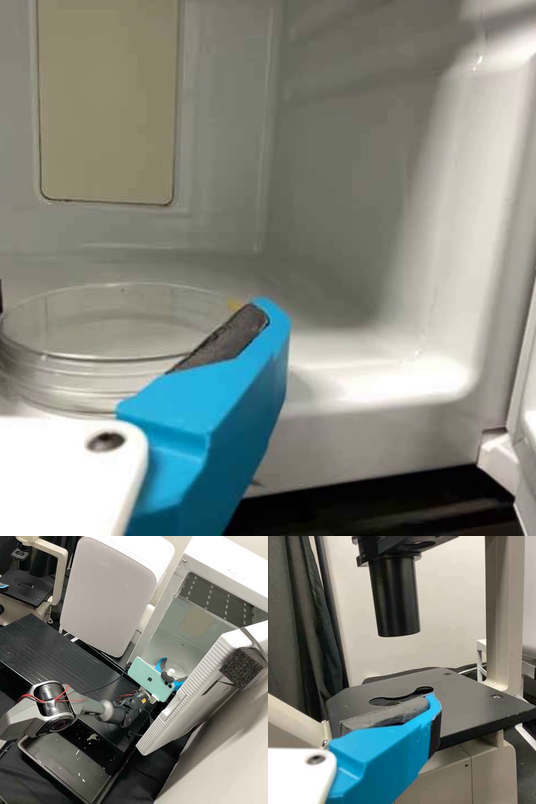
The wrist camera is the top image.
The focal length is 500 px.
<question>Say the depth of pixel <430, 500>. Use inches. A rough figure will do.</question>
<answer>6 in</answer>
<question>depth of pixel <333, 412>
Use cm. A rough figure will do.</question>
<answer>13 cm</answer>
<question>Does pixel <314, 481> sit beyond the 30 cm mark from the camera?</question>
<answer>no</answer>
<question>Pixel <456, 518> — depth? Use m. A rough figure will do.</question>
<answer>0.14 m</answer>
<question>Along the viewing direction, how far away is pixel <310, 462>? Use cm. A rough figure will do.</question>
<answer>14 cm</answer>
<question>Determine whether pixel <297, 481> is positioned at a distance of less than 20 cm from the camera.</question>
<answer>yes</answer>
